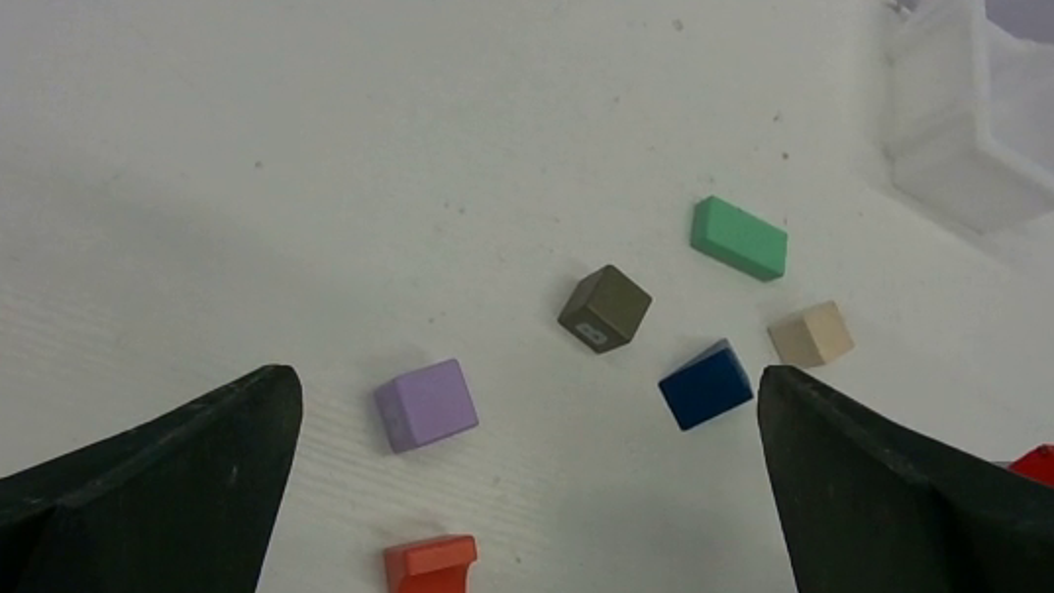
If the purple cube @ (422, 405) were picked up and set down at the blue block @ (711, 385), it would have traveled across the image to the right.
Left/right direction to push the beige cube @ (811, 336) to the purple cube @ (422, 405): left.
